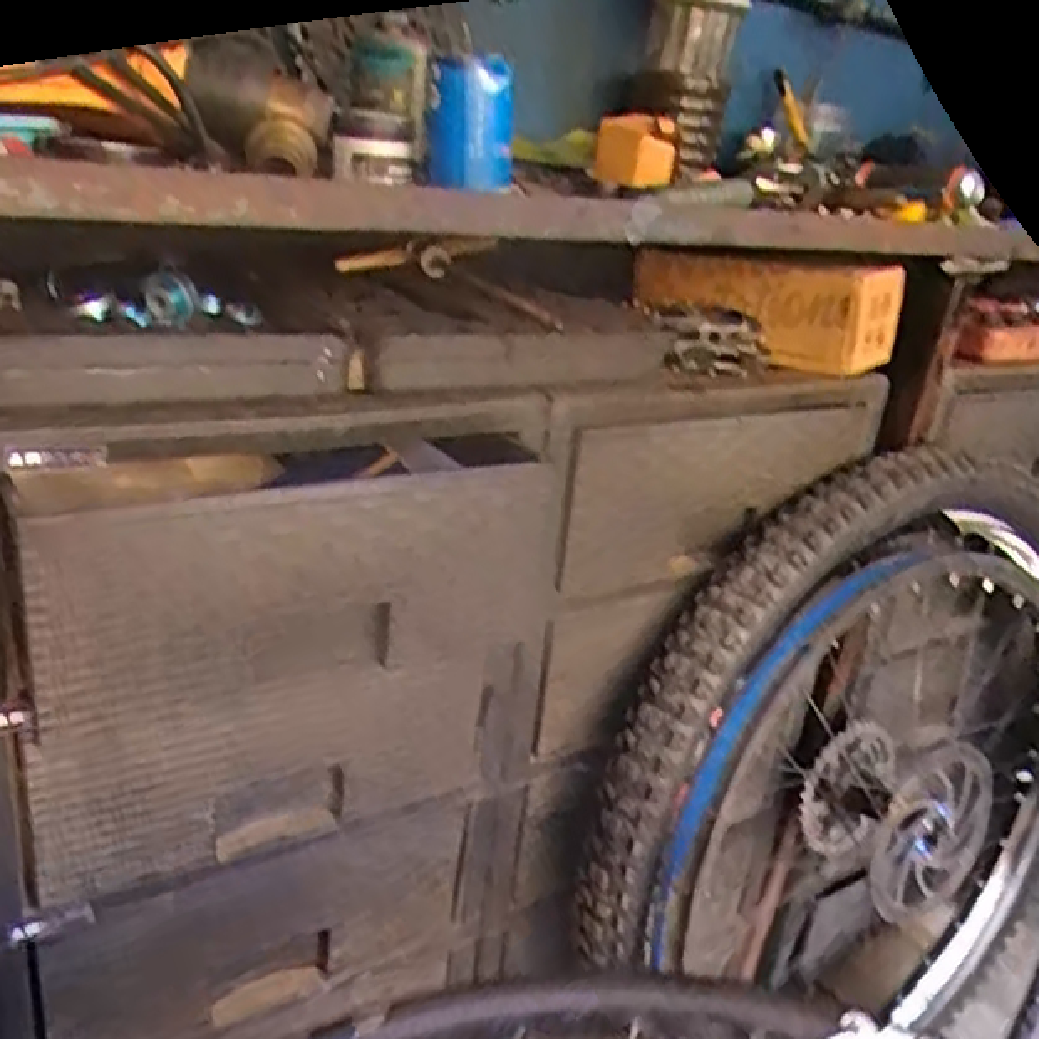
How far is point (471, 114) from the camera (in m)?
0.627
